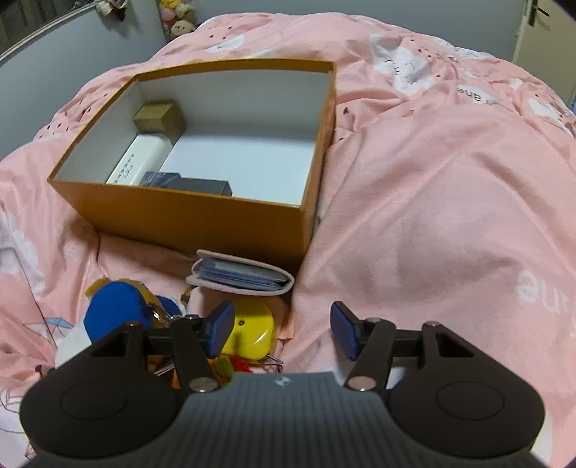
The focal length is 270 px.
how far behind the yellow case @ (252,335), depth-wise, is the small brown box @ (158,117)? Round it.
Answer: 14 cm.
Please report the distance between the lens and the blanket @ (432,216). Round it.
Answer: 16 cm.
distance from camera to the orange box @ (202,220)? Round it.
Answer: 21 cm.
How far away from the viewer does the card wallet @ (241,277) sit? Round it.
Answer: 18 cm.
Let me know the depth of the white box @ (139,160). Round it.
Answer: 33 cm.
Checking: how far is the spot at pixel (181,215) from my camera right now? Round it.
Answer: 21 cm.
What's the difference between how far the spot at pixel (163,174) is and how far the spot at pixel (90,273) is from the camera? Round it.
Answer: 5 cm.
